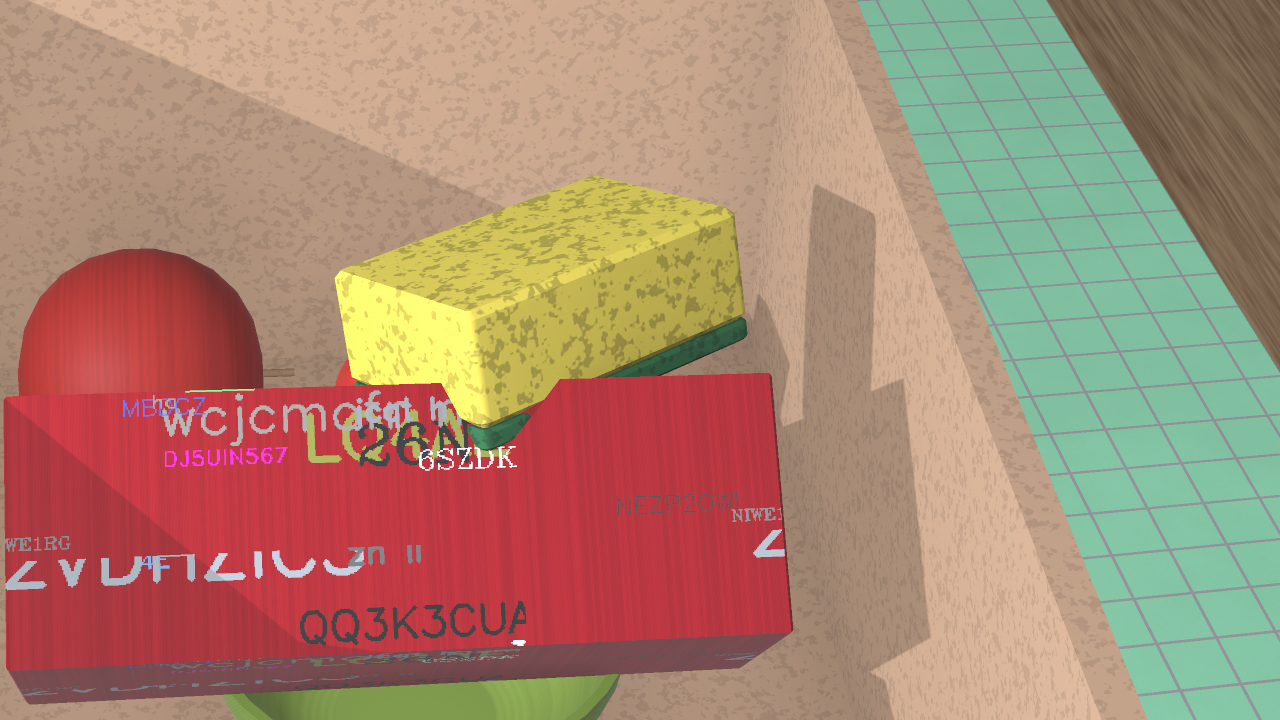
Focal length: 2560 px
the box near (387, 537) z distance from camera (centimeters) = 65
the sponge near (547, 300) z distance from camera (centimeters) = 66
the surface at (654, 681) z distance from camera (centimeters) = 79
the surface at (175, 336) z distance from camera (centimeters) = 78
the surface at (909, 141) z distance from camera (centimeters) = 73
